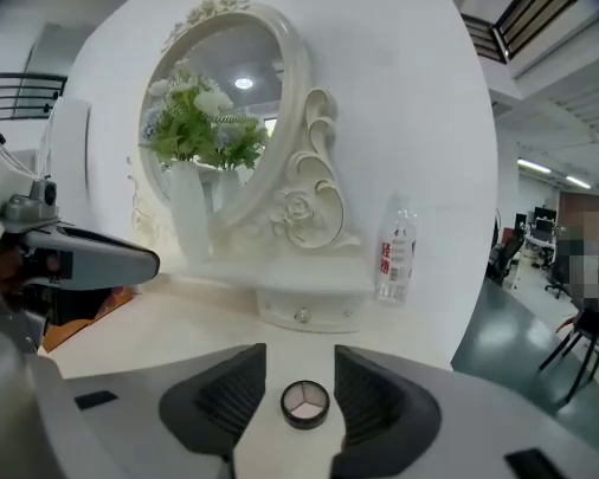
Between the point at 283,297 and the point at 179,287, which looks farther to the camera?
the point at 179,287

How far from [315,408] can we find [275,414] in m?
0.05

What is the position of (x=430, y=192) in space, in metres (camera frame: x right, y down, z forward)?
(0.249, -0.096, 0.297)

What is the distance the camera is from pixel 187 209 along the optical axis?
31.8cm

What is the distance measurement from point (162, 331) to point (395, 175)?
52.0 centimetres

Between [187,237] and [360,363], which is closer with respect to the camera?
[360,363]

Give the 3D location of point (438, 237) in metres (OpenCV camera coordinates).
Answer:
(0.278, -0.010, 0.307)

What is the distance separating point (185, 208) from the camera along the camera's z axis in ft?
1.04

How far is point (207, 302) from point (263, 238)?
19.3 centimetres

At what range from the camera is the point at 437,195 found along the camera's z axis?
0.970ft

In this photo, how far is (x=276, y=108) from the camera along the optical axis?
335 mm

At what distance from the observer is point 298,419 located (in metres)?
0.12

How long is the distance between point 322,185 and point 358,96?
18.8 cm

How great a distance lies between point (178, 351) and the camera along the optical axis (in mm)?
215

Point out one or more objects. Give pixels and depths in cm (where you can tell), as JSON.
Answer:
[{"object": "small drawer", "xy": [304, 306], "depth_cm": 25.0}, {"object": "oval mirror", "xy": [220, 95]}, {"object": "compact", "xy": [307, 402], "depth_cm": 13.3}]

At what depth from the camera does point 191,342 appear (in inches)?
9.38

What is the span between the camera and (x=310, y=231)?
1.135 feet
